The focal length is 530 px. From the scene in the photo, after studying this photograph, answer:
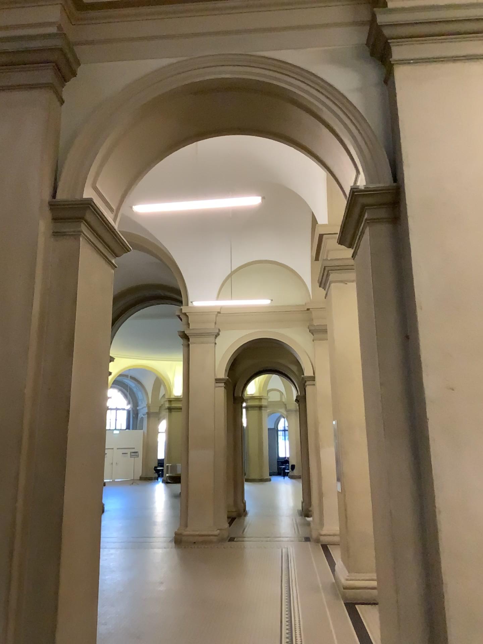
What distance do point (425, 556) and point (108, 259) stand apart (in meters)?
2.61

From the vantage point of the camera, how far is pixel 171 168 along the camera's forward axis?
4.24 m

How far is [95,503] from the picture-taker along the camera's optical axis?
11.1ft

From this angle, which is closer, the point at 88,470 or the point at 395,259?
the point at 395,259

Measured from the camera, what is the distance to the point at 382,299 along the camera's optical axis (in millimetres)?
3150

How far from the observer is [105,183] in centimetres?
365

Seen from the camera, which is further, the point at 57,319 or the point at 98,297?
the point at 98,297

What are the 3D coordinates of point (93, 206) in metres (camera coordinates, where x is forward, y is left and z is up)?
(3.44, 0.95, 0.70)

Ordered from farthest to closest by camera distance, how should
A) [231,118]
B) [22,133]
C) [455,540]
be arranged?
[231,118] → [22,133] → [455,540]

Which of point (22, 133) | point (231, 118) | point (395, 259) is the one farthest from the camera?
point (231, 118)

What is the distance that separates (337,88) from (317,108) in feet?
0.59

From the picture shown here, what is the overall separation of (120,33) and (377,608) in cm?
398

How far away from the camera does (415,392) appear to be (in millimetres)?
2832

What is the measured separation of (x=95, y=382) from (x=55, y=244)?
0.92 meters

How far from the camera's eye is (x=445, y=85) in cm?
313

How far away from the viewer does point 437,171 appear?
300 centimetres

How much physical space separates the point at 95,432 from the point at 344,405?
1735mm

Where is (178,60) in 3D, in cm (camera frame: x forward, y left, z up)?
(354, 41, 169)

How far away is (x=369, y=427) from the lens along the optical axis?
308 cm

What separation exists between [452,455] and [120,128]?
2.79m

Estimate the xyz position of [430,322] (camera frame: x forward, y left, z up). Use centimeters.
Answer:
(283, -100, -4)

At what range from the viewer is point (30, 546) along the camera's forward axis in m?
2.79
